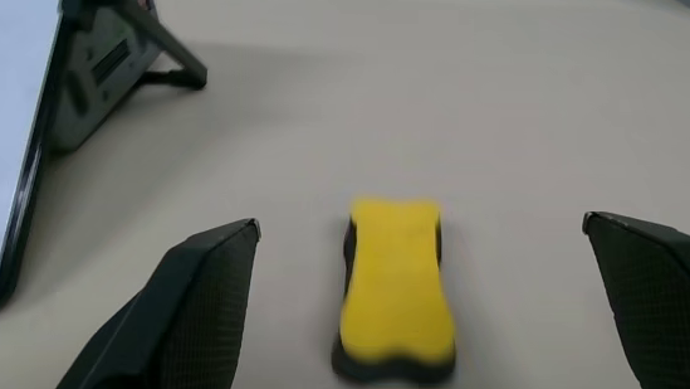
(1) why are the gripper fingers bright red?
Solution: They're not red, they're black.
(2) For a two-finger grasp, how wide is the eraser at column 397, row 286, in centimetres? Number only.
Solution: 3.3
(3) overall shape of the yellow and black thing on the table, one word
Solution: hourglass
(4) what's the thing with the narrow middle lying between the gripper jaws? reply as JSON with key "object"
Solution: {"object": "whiteboard eraser"}
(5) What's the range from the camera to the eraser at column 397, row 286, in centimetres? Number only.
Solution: 16.5
